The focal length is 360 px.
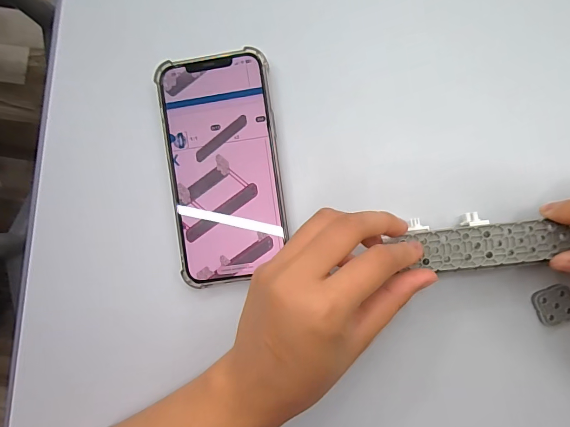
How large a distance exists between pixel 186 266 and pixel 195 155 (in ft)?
0.262

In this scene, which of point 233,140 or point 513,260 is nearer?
point 513,260

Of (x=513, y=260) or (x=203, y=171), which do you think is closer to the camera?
(x=513, y=260)

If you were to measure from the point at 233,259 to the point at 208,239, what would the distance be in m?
0.023

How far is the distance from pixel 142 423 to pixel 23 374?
134 mm

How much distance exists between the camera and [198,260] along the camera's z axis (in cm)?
26.0

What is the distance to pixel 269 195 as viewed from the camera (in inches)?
10.09

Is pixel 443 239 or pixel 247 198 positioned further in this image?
pixel 247 198

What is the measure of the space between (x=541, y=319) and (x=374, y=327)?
13.4 centimetres

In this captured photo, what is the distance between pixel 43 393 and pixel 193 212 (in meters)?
0.201

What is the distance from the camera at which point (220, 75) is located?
265 millimetres

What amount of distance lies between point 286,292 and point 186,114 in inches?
6.34

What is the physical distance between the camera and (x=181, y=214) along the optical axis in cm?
26.2

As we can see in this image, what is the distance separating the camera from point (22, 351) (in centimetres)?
28.6

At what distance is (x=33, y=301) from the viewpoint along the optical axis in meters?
0.289

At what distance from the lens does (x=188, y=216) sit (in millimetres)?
263

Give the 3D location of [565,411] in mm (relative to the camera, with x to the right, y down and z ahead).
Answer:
(200, 142, 236)

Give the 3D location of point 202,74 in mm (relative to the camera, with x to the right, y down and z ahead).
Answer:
(-59, -100, 267)

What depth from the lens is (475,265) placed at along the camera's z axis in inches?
8.28

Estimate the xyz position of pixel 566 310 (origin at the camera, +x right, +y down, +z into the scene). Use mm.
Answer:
(192, 66, 230)

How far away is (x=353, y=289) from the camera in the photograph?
0.547 feet
